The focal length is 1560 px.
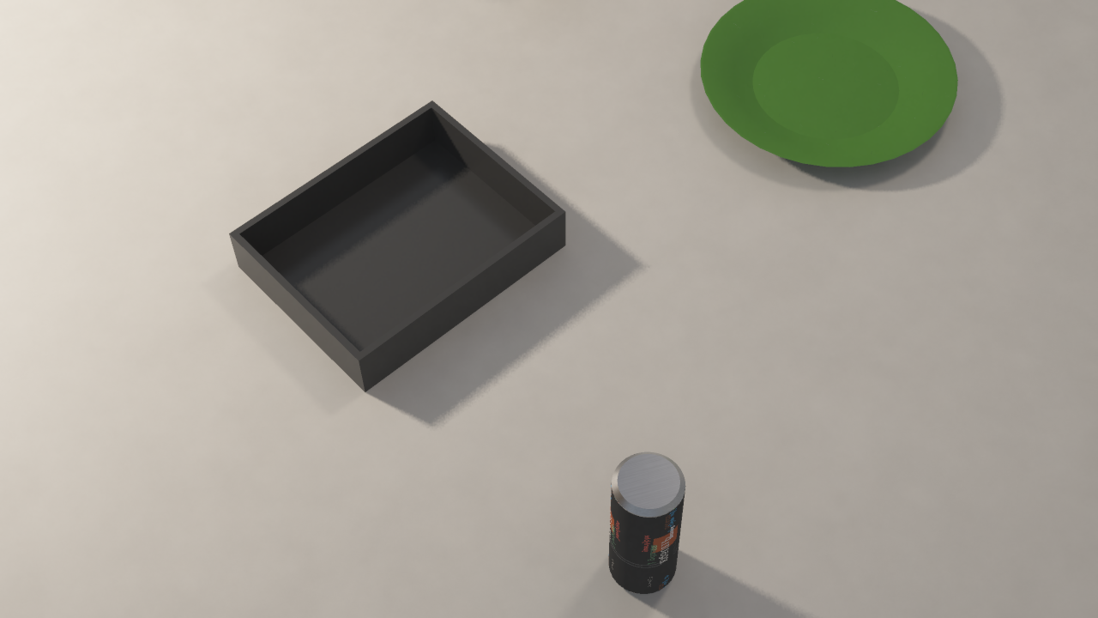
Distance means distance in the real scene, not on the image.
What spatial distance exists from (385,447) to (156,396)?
0.670 feet

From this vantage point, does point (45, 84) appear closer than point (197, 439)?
No

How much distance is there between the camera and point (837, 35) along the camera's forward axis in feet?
5.109

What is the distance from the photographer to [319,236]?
1.419 meters

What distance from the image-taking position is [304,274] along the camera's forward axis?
1394 mm

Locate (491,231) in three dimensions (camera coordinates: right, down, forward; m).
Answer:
(-0.052, -0.071, 1.420)

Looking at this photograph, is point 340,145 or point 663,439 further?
point 340,145

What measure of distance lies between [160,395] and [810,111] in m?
0.659

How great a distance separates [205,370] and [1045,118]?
2.684 ft

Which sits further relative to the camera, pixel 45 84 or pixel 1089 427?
pixel 45 84

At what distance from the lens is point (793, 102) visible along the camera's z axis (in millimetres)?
1505

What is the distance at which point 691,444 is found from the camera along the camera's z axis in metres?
1.290

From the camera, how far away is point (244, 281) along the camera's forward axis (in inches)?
54.91

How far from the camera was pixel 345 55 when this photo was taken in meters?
1.557

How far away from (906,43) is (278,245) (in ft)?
2.106

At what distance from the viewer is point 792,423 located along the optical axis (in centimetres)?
130.0

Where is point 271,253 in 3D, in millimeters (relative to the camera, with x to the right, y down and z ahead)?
(-250, -50, 1408)
